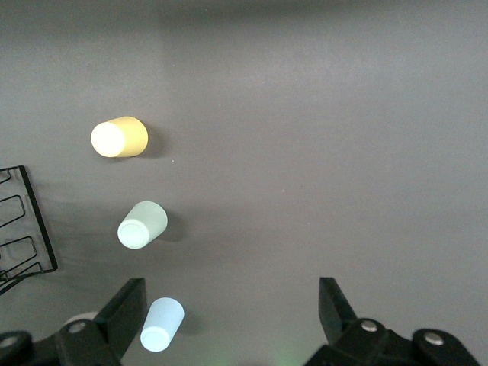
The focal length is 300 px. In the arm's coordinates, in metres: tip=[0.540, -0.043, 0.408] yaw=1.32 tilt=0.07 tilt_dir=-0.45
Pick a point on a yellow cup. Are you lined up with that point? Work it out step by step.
Yellow cup: at (119, 137)
Spot straight below the gripper: (241, 174)
Error right in the picture ≈ -0.196 m
Error up in the picture ≈ 0.077 m
Picture right, in the arm's axes = (cos(yaw), sin(yaw)) = (cos(1.32), sin(1.32)) = (0.248, 0.969)
Picture up, in the arm's axes = (-sin(yaw), cos(yaw)) = (-0.969, 0.248)
Move = error right · picture right + error up · picture up = -0.196 · (0.248, 0.969) + 0.077 · (-0.969, 0.248) = (-0.123, -0.171) m
New position = tip + move = (0.540, -0.043) + (-0.123, -0.171) = (0.417, -0.214) m
Length of the move = √((-0.123)² + (-0.171)²) = 0.211 m
Lined up (within 0.02 m)? 0.211 ≥ 0.02, so no
